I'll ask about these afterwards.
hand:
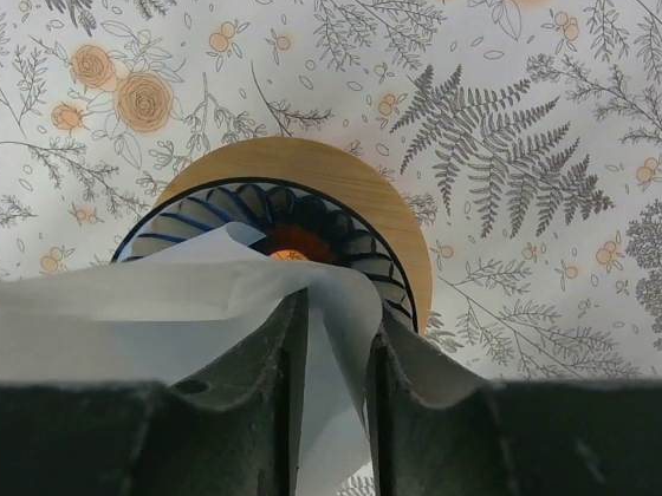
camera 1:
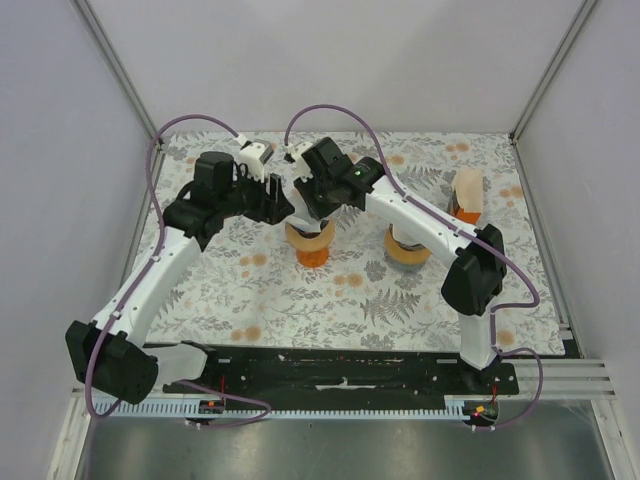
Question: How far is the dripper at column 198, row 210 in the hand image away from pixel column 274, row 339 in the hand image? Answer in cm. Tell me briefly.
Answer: About 6.6 cm apart.

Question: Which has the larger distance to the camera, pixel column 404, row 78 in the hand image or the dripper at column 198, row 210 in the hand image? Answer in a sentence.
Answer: Pixel column 404, row 78 in the hand image sits farther back.

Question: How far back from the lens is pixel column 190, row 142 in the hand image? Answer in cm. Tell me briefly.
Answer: Maybe 31.7 cm.

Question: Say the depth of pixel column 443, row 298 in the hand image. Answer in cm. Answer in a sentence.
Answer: The depth is 32.9 cm.

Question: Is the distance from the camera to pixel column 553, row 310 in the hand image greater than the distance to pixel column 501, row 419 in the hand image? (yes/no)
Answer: yes

